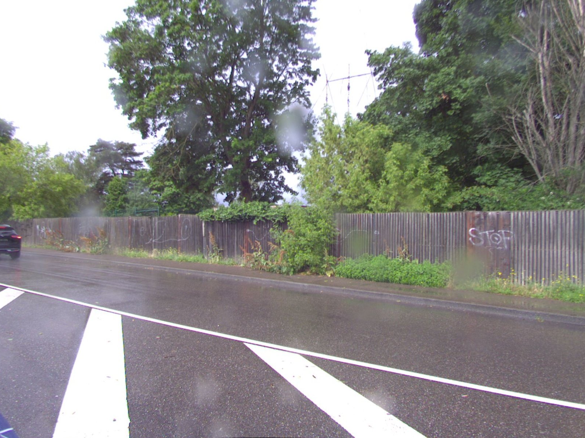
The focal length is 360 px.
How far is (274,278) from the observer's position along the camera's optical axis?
11.5 meters

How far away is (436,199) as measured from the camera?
1300cm

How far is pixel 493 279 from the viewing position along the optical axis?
10007 millimetres

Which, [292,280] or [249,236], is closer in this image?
[292,280]

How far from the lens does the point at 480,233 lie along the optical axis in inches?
404

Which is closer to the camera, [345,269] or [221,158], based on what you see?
[345,269]

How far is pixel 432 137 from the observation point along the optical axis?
1428cm

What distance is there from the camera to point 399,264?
1072 centimetres

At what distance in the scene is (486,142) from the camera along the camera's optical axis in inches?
565

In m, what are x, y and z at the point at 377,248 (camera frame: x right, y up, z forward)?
(2.65, -0.90, 11.73)

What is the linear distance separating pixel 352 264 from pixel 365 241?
1.02m

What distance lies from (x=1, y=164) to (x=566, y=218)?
32.5 m

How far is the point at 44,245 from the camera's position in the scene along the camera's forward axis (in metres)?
24.2

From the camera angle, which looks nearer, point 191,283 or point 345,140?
point 345,140

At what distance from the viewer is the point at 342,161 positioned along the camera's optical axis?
1427cm

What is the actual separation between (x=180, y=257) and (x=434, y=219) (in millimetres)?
10558

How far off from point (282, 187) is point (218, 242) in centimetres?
1300

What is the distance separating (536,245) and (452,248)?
75.9 inches

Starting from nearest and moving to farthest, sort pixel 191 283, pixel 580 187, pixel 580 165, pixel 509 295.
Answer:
pixel 509 295 < pixel 580 165 < pixel 580 187 < pixel 191 283

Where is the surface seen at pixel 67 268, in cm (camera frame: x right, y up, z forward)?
(-844, -182, 1309)

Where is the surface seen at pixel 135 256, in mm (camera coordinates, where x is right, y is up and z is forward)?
(-7900, -1840, 17791)

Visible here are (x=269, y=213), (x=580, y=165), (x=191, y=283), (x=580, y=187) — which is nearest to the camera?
(x=580, y=165)

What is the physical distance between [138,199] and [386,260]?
6226 cm
